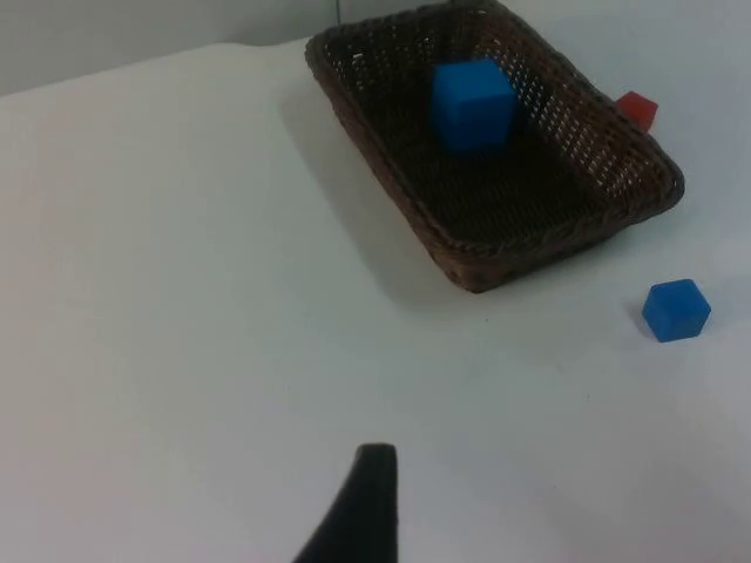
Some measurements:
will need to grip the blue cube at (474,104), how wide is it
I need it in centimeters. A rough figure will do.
around 7 cm
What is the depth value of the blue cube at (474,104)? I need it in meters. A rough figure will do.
around 0.56 m
